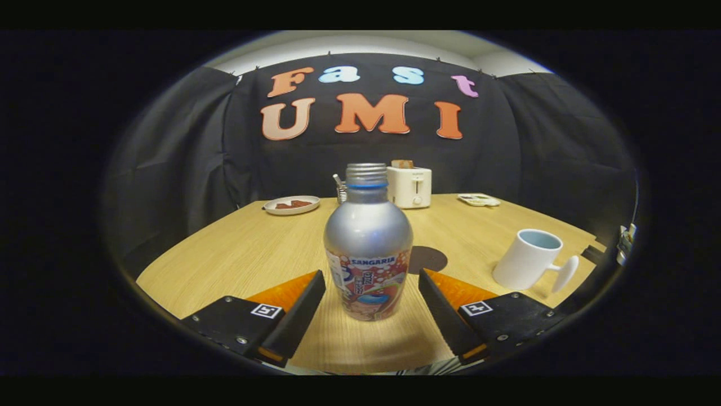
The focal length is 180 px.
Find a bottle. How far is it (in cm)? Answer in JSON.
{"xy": [368, 248], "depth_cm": 11.3}
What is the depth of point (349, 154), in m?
0.726
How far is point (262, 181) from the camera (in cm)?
73.9
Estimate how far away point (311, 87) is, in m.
0.605
